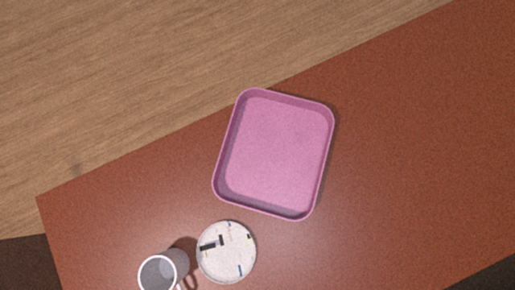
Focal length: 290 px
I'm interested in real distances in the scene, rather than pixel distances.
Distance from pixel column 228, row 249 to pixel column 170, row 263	14.2cm
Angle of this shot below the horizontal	79 deg
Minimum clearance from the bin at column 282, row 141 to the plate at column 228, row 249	4.1cm
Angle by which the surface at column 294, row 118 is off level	0 deg
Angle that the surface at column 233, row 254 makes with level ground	0 deg
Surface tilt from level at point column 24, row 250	90 deg
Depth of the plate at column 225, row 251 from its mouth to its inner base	1.2cm
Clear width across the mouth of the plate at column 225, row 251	13.7cm
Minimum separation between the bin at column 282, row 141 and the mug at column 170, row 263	15.4cm
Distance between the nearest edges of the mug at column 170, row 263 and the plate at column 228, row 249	2.2cm
